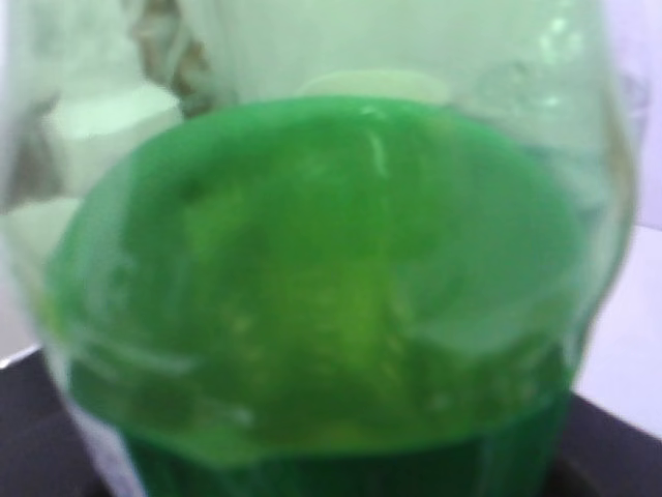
Given pixel (520, 325) and pixel (643, 452), the farther one from the lens is pixel (520, 325).
Going straight from pixel (520, 325) to pixel (629, 458) covers 9.2 centimeters.
Pixel (544, 455) and pixel (643, 452) sit about 1.6 centimeters from each other.
Measured from the camera, pixel (604, 455) is 6.1 centimeters away.
Pixel (582, 472) lies at roughly 6.2 centimeters from the camera.
The estimated depth of pixel (629, 458) from the camera is 6.0 centimeters.
From the viewpoint of this photo, pixel (544, 455) is 7.5 centimeters away.
The vector from pixel (46, 433) to pixel (604, 455) has a length of 7.3 centimeters.
